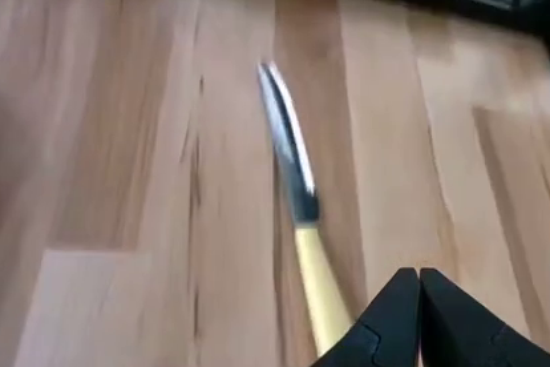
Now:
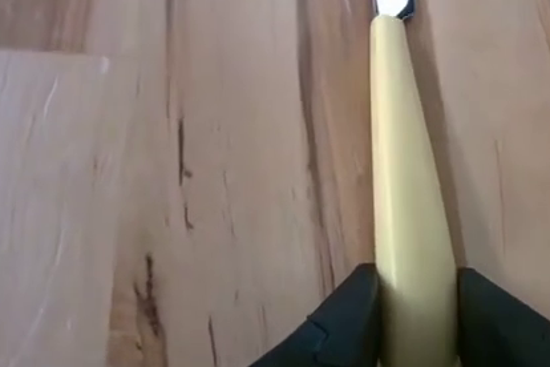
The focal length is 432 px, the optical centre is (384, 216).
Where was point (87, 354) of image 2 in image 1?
out of view
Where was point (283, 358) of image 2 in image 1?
on the gripper
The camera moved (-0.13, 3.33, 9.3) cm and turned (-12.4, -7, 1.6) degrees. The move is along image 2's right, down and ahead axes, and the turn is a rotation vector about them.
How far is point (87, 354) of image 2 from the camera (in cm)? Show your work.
Match in image 1: out of view, so can't triangulate
Estimated depth ≈ 7.7 cm
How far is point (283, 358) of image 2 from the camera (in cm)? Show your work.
Match in image 1: it moves with the camera, so can't triangulate
Estimated depth ≈ 6.3 cm
